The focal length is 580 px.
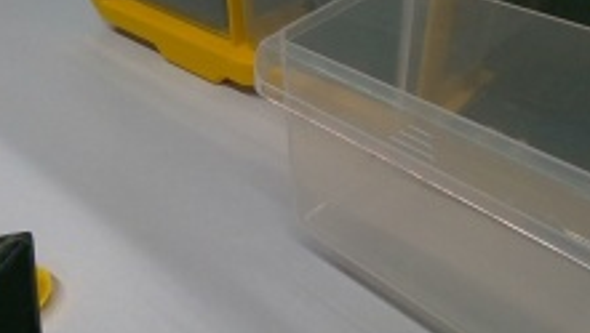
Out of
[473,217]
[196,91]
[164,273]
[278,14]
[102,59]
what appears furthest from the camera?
[102,59]

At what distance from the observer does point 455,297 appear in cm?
17.2

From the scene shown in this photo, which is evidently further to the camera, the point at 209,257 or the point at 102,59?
the point at 102,59

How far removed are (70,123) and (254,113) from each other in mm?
105

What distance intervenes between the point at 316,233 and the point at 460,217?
0.228 ft

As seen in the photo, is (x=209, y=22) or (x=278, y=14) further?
(x=209, y=22)

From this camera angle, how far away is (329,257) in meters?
0.242

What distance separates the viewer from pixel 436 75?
0.228 m

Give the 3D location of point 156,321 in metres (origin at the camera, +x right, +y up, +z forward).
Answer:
(-0.054, -0.060, 0.217)

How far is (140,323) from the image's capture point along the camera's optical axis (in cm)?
21.7

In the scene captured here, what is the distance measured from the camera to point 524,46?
0.648 ft

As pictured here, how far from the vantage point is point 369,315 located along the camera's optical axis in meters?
0.217

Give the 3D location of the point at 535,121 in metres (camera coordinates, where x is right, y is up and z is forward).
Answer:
(0.083, 0.015, 0.209)

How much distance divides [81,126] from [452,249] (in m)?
0.233

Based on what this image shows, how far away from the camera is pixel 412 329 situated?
0.694 ft

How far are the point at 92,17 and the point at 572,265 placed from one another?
39.0cm

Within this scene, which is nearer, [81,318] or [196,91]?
[81,318]

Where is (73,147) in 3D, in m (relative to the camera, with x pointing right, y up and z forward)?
(-0.119, 0.010, 0.307)

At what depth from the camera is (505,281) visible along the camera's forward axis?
0.155m

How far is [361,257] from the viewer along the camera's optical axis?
0.199 meters

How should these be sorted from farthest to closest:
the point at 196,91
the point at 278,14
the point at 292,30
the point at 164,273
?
1. the point at 196,91
2. the point at 278,14
3. the point at 164,273
4. the point at 292,30

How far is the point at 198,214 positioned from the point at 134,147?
0.067 meters

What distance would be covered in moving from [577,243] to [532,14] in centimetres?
9.2
